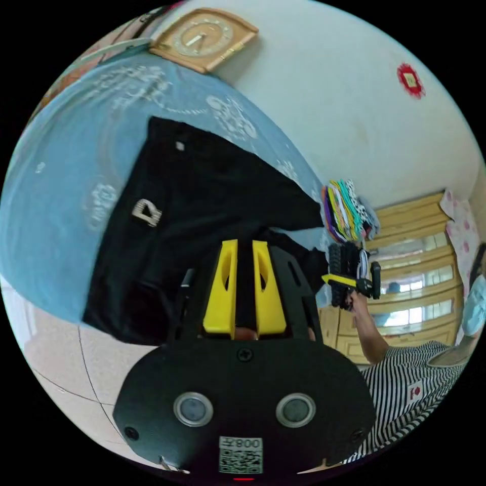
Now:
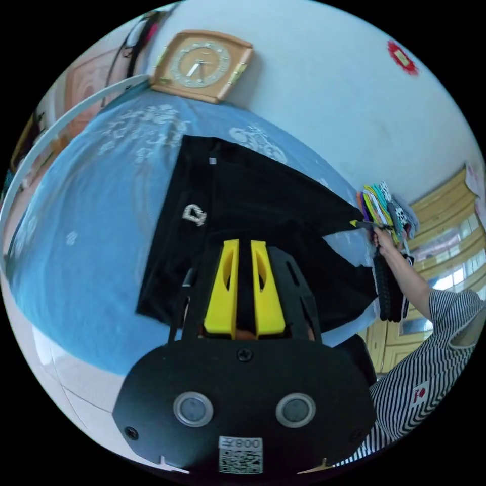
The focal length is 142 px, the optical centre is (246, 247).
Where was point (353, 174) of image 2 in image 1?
[322, 168]
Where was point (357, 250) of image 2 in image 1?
[312, 235]
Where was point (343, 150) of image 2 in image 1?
[316, 142]
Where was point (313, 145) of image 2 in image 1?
[288, 131]
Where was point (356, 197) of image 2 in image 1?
[320, 189]
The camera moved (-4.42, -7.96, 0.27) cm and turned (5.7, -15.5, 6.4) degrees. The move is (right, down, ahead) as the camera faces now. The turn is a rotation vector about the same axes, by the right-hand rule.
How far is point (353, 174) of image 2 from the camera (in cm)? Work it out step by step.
Same point in image 1: (322, 168)
Lens distortion: too large to triangulate
Estimated depth ≈ 95.9 cm
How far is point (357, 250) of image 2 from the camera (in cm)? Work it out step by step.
Same point in image 1: (312, 235)
Lens distortion: too large to triangulate
Estimated depth ≈ 64.9 cm
